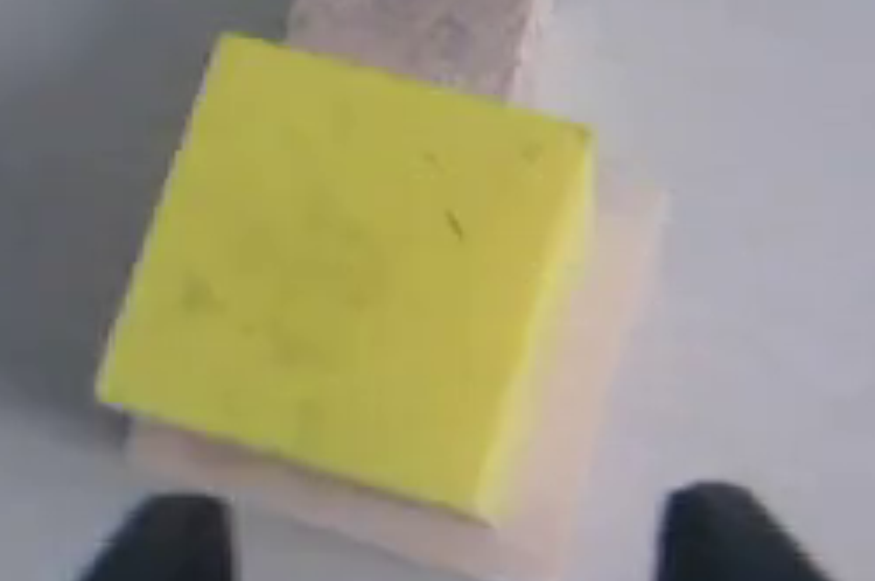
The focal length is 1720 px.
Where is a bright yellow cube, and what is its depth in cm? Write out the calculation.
Location: (365, 243)
Edges: (157, 208), (552, 330)
Size in the image = sqrt((552 - 157)^2 + (330 - 208)^2) = 413 px
Physical size ≈ 6.2 cm
Depth = focal length * physical size / size in the image = 1720 * 6.2 / 413 = 25.8 cm
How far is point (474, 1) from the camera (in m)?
0.36
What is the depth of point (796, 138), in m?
0.39
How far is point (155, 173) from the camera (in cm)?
41.0
